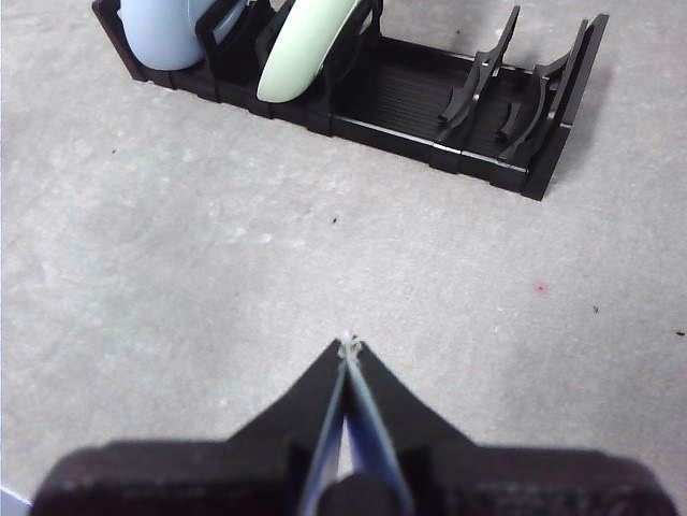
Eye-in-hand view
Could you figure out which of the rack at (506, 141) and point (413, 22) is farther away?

point (413, 22)

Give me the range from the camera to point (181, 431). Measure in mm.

313 mm

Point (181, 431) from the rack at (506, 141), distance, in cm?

32.2 cm

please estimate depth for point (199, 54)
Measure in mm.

422 mm

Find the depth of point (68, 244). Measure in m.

0.391 m

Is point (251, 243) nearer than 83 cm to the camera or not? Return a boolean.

true

